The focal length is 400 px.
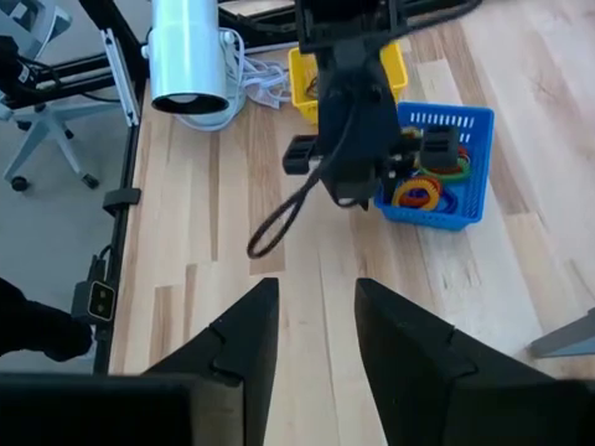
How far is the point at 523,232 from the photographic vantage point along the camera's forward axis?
0.470 meters

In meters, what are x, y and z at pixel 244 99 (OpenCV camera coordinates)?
(-0.084, -0.196, 0.638)

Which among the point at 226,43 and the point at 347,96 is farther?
the point at 226,43

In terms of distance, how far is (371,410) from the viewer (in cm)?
41.6

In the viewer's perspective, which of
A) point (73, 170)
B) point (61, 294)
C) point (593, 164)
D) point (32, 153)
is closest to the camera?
point (593, 164)

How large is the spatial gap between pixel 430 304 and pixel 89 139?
1.902 metres

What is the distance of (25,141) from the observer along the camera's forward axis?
1.770m

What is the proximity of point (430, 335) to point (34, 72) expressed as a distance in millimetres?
897

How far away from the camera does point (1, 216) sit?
70.14 inches

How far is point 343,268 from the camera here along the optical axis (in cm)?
48.9

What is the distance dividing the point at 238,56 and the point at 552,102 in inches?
17.01

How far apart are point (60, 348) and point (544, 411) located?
1.437m

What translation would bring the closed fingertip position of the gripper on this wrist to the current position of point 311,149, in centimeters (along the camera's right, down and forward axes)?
(1.0, -9.9, 32.9)

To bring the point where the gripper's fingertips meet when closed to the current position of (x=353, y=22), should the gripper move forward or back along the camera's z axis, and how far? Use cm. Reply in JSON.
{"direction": "forward", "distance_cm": 20.9}

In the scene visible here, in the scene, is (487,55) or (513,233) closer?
(513,233)

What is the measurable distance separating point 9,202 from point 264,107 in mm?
1752

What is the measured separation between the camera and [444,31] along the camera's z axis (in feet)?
2.067

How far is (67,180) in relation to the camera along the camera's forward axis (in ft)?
5.907

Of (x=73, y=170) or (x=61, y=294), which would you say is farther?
(x=73, y=170)

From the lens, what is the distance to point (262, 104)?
24.90 inches

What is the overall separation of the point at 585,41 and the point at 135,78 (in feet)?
2.264

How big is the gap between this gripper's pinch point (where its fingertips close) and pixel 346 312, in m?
0.369

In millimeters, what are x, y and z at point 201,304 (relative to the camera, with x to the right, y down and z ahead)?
(-121, 102, 501)

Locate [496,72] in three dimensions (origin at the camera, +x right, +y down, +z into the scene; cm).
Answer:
(27.9, -21.2, 57.8)

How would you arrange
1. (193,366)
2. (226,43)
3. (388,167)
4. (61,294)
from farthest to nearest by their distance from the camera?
(61,294) > (226,43) > (388,167) > (193,366)

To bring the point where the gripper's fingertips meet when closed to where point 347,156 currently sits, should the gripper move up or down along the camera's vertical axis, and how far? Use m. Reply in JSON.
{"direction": "up", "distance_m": 0.075}

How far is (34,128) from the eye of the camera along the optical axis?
5.805ft
